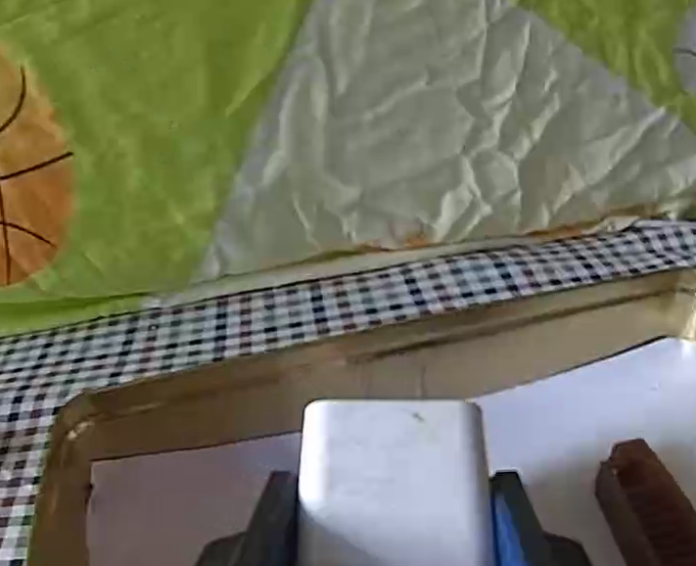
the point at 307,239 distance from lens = 34.9 cm
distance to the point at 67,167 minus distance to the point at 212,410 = 6.3 cm
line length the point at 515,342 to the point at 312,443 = 15.4 cm
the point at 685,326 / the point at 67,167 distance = 32.4 cm
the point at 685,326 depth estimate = 26.3 cm
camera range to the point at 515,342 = 24.7 cm
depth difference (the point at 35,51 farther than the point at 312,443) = 14.0 cm
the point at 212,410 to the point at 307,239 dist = 15.0 cm
